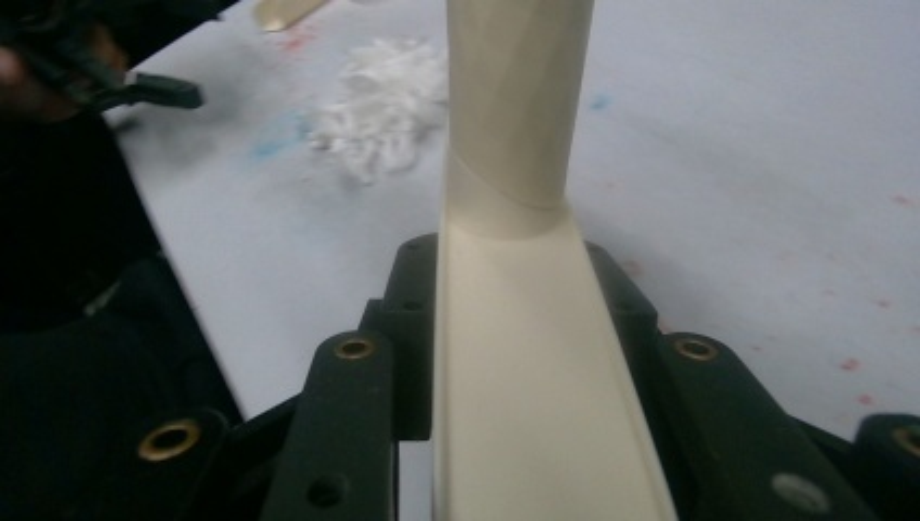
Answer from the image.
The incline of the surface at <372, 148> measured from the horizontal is 4 deg.
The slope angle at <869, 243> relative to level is 0 deg.
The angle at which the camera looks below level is 50 deg.
